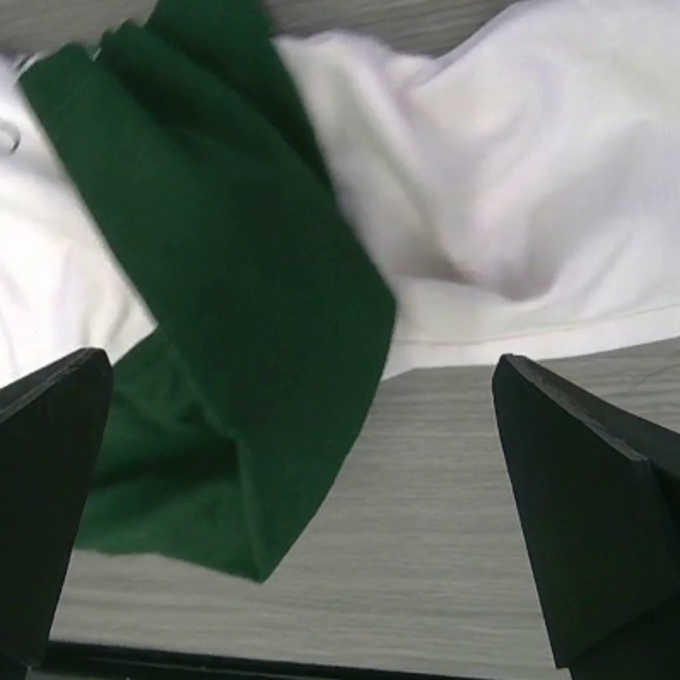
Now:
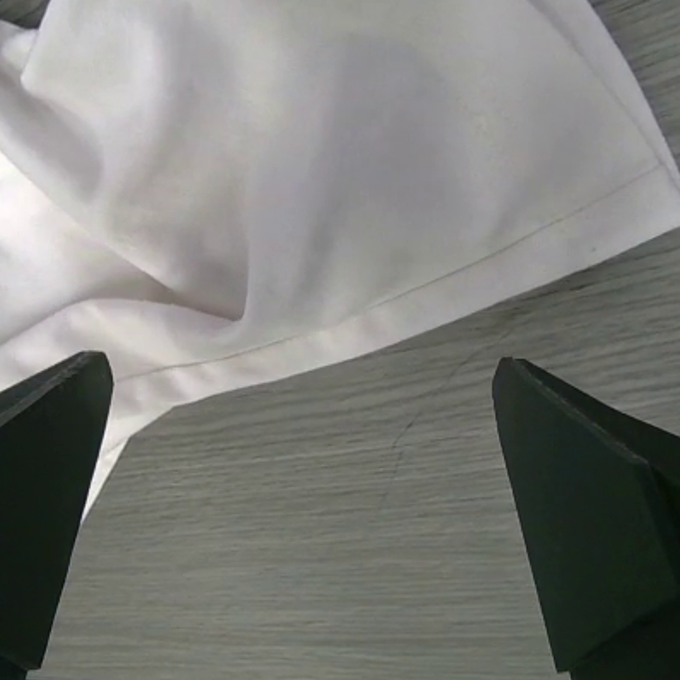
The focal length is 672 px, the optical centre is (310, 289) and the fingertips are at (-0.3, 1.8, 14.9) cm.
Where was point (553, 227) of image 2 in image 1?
out of view
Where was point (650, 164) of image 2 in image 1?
out of view
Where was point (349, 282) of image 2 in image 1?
[615, 292]
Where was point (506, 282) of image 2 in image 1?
out of view
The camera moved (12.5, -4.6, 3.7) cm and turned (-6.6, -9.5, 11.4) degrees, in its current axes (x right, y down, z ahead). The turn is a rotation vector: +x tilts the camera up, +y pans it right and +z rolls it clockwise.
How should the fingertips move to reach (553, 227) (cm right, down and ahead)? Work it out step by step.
Same point in image 1: out of view, so can't triangulate
Depth ≈ 16.2 cm
Right of the camera = (x - centre x) * depth / focal length = (553 - 310) * 16.2 / 672 = 5.9 cm
Down from the camera = (y - centre y) * depth / focal length = (227 - 289) * 16.2 / 672 = -1.5 cm
From the fingertips = (right, down, depth) - fingertips = (5.9, -1.5, 16.2) - (-0.3, 1.8, 14.9) = (6.2, -3.3, 1.3) cm
Would closing now pinch that exact spot? no
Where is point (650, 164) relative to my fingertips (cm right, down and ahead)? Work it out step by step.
Same point in image 1: out of view, so can't triangulate
Depth ≈ 14.6 cm
Right of the camera = (x - centre x) * depth / focal length = (650 - 310) * 14.6 / 672 = 7.4 cm
Down from the camera = (y - centre y) * depth / focal length = (164 - 289) * 14.6 / 672 = -2.7 cm
From the fingertips = (right, down, depth) - fingertips = (7.4, -2.7, 14.6) - (-0.3, 1.8, 14.9) = (7.7, -4.5, -0.3) cm
Would closing now pinch that exact spot? no
